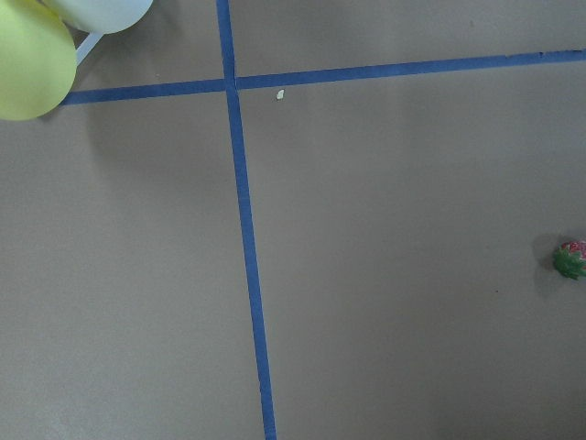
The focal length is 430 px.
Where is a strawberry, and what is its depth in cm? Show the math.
Pixel: (571, 259)
Edges: (569, 242), (569, 278)
Apparent size = 278 - 242 = 36 px
Physical size: about 3.0 cm
Depth = focal length * physical size / apparent size = 430 * 3.0 / 36 = 35.8 cm
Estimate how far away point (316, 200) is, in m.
0.36
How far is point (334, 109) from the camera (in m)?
0.35
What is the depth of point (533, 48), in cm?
36.3
